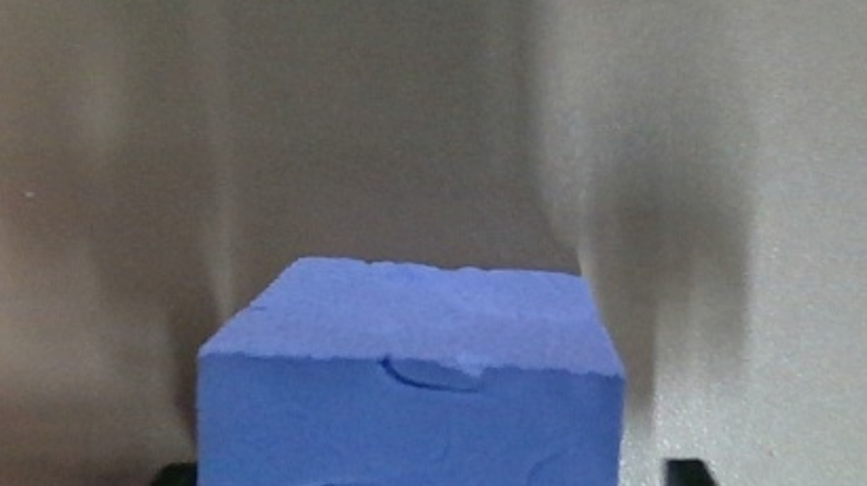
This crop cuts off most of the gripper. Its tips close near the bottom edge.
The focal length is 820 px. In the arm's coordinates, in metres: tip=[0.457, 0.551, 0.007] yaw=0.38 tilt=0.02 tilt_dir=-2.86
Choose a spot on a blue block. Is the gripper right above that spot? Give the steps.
Blue block: at (413, 470)
Where the gripper would land: (437, 474)
Offset right in the picture ≈ 0.000 m
Offset up in the picture ≈ 0.024 m
Picture right, in the arm's axes = (cos(yaw), sin(yaw)) = (cos(0.38), sin(0.38)) = (0.929, 0.371)
Picture up, in the arm's axes = (-sin(yaw), cos(yaw)) = (-0.371, 0.929)
Move = offset right × picture right + offset up × picture up = 0.000 × (0.929, 0.371) + 0.024 × (-0.371, 0.929) = (-0.009, 0.022) m
Goal = tip + move = (0.457, 0.551) + (-0.009, 0.022) = (0.448, 0.573) m
Distance to move = √((-0.009)² + 0.022²) = 0.024 m
Lined up (within 0.02 m)? 0.024 ≥ 0.02, so no
